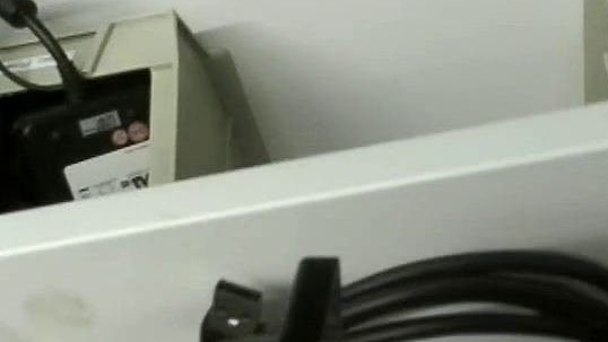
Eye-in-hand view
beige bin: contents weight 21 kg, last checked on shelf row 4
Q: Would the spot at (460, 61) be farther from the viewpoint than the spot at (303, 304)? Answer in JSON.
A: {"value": true}
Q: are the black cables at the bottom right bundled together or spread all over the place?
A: they're bundled together, running side by side in a loop.
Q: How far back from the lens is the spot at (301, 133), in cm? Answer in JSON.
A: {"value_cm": 58.0}
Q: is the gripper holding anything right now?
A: no gripper is clearly visible, so i can't tell
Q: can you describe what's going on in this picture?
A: a white shelf or ledge runs at a slant across the view, with a beige bin above it holding a black item with labels and a cord. below the edge there's a bundle of black cables next to some black plastic-looking parts. the background is a plain pale surface.
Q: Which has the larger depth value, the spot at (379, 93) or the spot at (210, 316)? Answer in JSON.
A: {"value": "spot at (379, 93)"}
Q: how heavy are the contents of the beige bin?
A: the contents of the beige bin weigh 21 kg.
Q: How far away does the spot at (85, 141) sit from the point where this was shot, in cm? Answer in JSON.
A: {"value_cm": 44.8}
